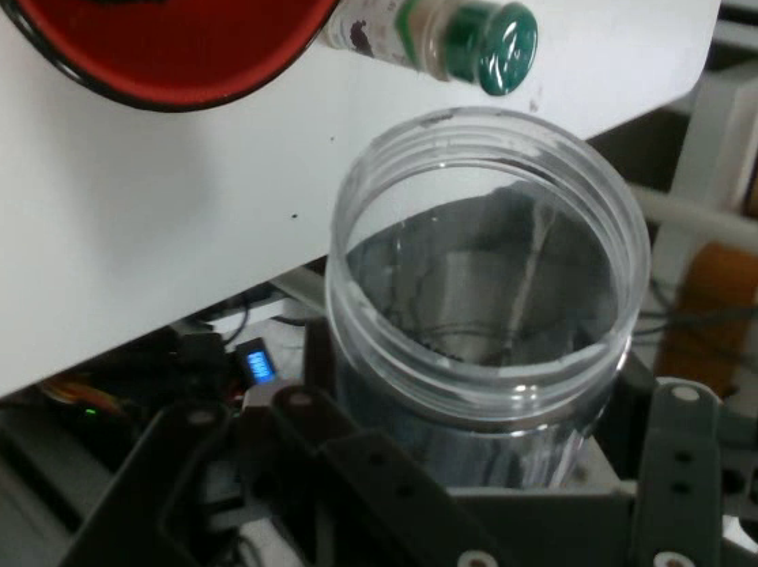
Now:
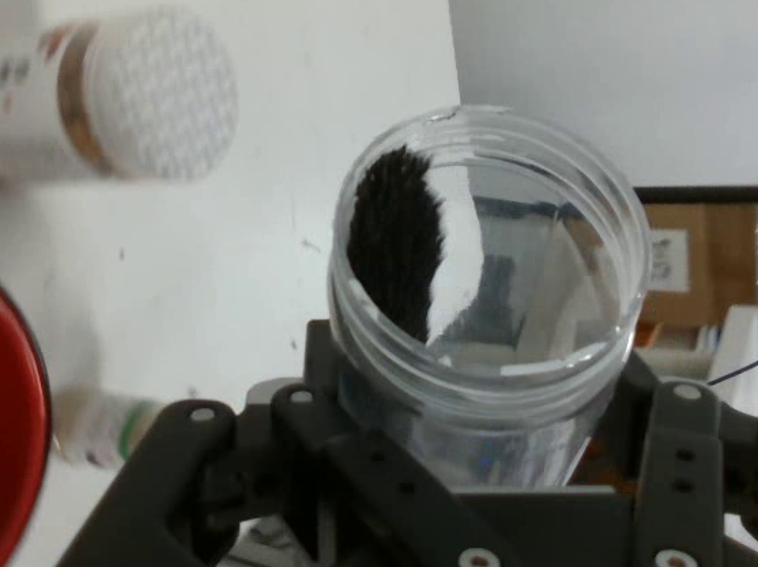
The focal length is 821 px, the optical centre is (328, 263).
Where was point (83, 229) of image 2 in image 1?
out of view
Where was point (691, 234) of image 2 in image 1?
out of view
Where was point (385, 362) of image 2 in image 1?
moved
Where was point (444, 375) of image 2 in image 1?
moved
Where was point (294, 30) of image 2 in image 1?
out of view
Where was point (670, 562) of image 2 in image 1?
on the gripper
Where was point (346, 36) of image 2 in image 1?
out of view
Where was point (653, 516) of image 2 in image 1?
on the gripper
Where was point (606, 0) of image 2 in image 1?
out of view
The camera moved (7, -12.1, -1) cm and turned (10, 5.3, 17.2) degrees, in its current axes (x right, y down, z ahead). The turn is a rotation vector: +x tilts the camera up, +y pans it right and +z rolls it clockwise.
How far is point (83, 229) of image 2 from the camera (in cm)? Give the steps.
In image 1: out of view, so can't triangulate
Depth by eye ≈ 41.7 cm
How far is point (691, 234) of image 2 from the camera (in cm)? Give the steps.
In image 1: out of view, so can't triangulate
Depth by eye ≈ 121.4 cm
